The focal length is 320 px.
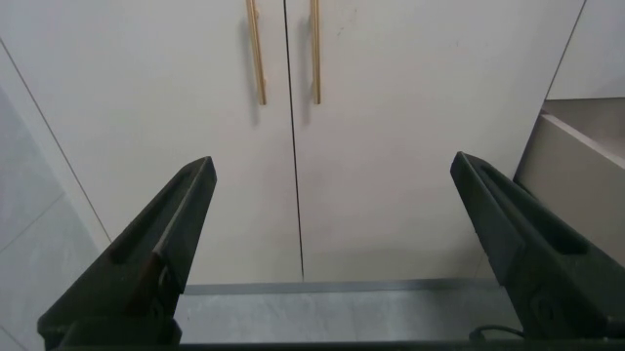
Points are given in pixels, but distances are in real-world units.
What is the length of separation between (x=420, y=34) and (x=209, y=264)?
0.57 metres

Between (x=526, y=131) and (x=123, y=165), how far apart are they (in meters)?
0.66

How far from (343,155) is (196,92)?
0.793ft

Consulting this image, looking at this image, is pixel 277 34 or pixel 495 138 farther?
pixel 495 138

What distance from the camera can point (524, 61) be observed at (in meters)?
0.44

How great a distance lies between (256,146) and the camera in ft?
1.67

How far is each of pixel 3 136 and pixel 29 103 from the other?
2.31 inches

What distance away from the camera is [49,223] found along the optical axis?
0.53 m

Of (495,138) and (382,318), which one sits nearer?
(495,138)

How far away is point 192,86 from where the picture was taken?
451 millimetres

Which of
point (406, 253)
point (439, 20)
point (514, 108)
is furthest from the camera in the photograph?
point (406, 253)

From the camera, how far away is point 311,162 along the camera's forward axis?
0.53 metres

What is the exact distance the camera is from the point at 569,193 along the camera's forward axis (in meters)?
0.46

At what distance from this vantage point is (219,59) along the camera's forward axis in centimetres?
43.2

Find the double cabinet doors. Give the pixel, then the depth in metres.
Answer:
(293,136), 0.506 metres

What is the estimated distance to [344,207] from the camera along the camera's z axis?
587 mm

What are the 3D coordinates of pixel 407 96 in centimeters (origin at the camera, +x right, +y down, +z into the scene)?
(13.8, -12.1, 46.7)

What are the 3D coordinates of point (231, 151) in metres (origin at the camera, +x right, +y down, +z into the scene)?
(-0.131, -0.044, 0.514)
